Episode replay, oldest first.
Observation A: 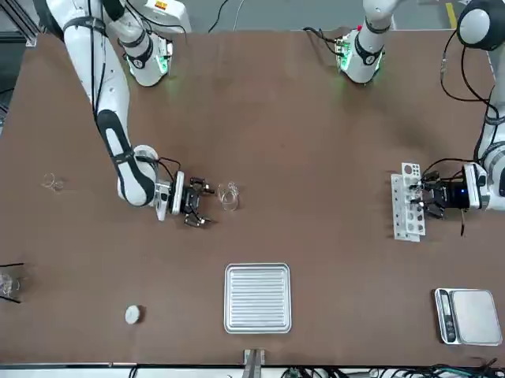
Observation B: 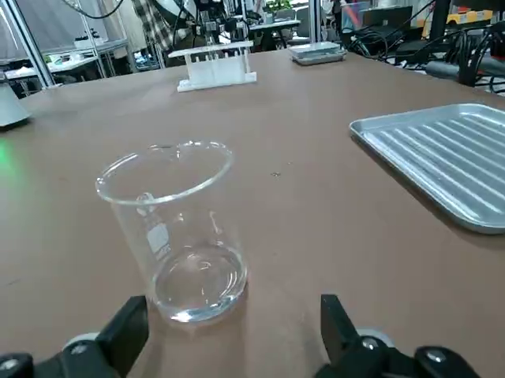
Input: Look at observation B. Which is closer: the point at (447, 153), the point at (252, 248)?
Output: the point at (252, 248)
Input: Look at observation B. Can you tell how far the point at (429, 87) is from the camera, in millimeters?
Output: 581 mm
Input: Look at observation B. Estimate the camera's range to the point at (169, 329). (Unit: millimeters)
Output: 195 mm
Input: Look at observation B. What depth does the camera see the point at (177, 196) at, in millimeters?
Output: 184 mm
